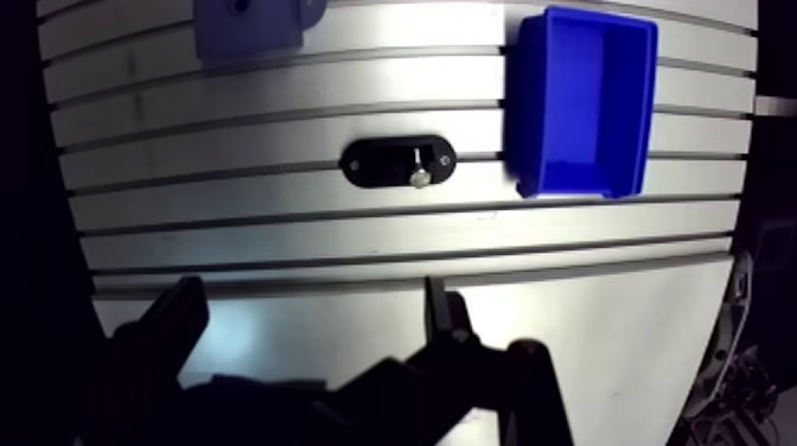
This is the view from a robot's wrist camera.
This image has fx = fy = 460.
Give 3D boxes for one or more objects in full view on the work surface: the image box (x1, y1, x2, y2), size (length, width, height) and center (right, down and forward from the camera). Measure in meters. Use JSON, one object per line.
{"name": "blue plastic bin", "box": [505, 7, 657, 198], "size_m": [0.168, 0.114, 0.076], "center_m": [0.158, -0.106, 0.365]}
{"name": "black oval fixture", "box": [339, 135, 457, 189], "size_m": [0.103, 0.043, 0.049], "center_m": [0.000, -0.051, 0.394]}

